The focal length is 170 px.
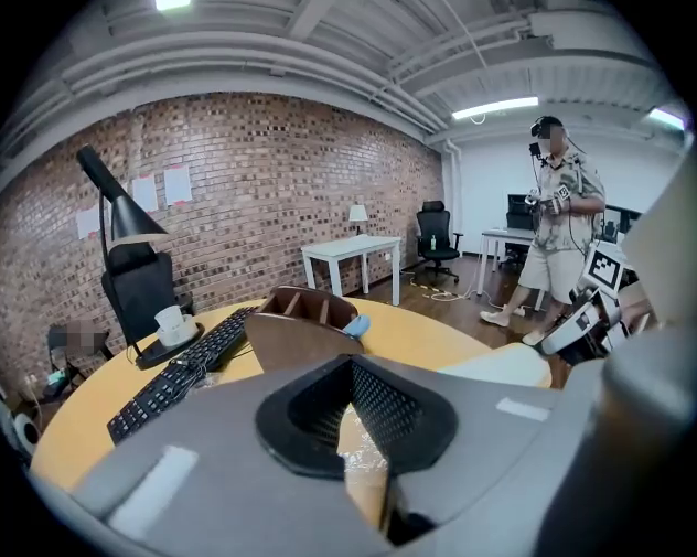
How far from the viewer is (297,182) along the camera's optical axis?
143.3 centimetres

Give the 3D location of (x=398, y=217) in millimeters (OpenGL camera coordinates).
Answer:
(785, 947, -2436)

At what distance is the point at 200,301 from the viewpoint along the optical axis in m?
1.121

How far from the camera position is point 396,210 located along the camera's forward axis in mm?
2370

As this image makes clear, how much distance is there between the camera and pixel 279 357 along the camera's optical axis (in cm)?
21.0

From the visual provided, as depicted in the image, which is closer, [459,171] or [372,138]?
[372,138]

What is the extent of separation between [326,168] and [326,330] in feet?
6.153

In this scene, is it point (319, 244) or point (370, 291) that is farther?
point (370, 291)

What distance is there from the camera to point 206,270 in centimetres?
112.1

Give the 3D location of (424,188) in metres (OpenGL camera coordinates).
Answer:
(1.445, 1.721, -2.763)

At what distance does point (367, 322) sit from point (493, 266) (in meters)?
3.291

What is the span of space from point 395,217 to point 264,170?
1.877 m

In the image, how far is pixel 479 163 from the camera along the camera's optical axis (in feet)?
8.173

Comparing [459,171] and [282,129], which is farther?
[459,171]

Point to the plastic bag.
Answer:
[356, 449]

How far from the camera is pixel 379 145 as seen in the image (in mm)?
1939

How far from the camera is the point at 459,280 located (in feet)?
7.126

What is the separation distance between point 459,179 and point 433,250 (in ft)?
7.630
